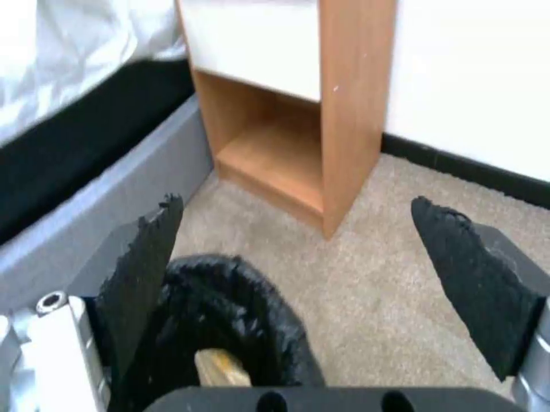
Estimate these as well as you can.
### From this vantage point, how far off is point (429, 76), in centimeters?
67.3 cm

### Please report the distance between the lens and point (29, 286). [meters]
0.553 m

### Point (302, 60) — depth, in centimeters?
48.2 cm

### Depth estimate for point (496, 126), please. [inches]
24.9 in

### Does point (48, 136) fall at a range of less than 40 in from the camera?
Yes

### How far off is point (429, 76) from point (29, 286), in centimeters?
94.7 cm

